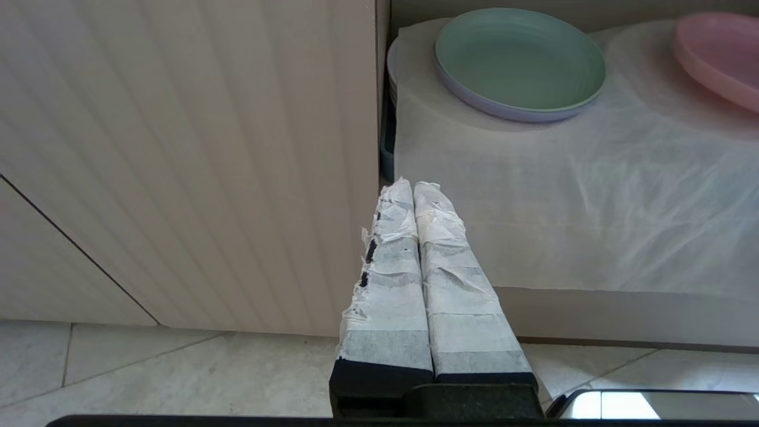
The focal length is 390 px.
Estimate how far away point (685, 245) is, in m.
0.423
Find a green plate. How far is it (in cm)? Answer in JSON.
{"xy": [520, 59], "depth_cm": 46.7}
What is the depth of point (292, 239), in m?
0.456
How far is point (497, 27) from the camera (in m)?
0.486
